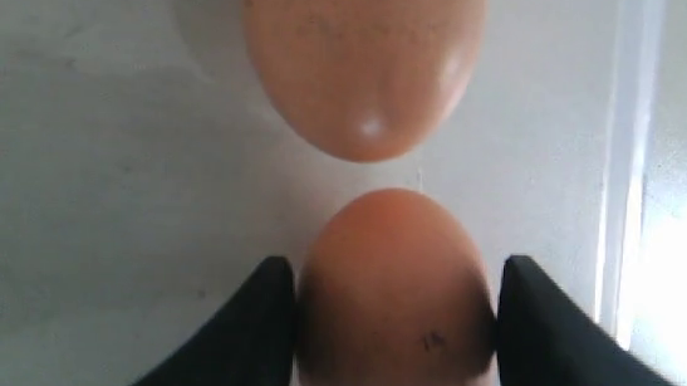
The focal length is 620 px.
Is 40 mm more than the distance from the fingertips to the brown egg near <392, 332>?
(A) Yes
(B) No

(A)

